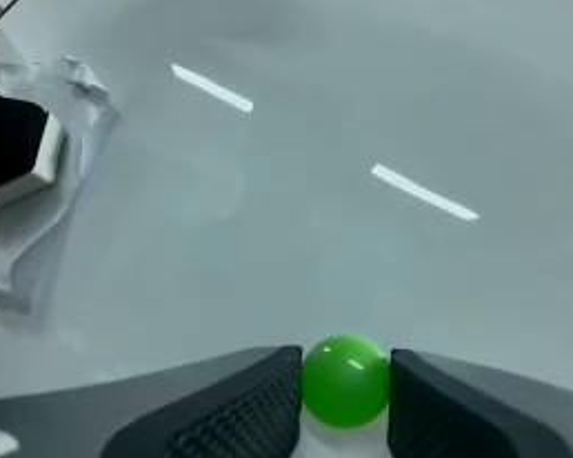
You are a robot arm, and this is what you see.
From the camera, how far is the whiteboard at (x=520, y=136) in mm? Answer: The whiteboard at (x=520, y=136) sits about 141 mm away.
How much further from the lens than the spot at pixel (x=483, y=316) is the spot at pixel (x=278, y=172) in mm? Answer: About 49 mm.
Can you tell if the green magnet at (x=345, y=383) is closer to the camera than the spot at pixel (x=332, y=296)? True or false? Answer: True
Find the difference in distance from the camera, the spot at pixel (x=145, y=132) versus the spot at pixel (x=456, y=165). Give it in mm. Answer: Approximately 63 mm.
